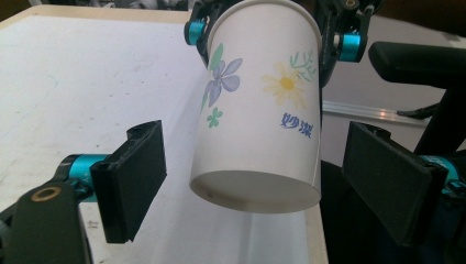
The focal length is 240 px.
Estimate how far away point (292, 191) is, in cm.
8.0
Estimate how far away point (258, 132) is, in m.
0.075
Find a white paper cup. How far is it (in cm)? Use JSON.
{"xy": [258, 110], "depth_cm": 7.8}
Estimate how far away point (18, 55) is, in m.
0.356
